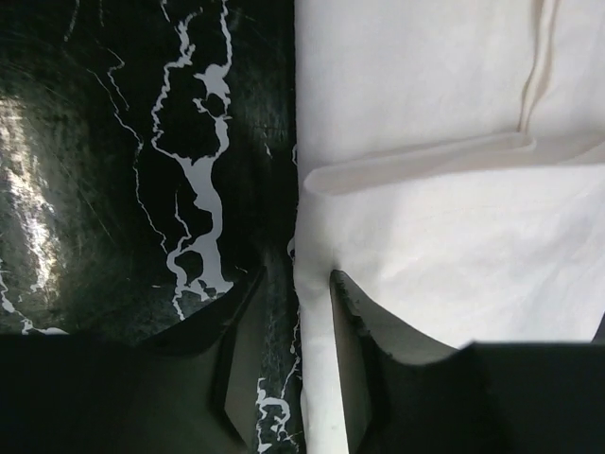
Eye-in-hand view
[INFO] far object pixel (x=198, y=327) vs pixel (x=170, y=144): pixel (x=170, y=144)
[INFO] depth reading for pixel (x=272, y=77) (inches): 4.7
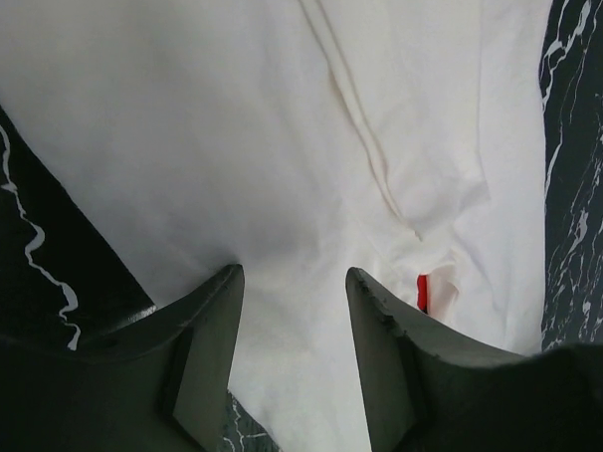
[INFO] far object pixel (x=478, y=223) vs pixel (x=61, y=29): pixel (x=478, y=223)
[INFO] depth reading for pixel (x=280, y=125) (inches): 5.7
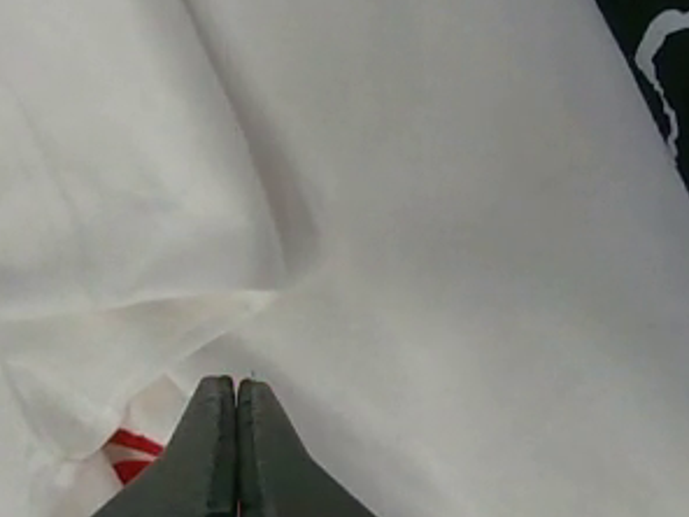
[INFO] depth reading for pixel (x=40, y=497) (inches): 7.9
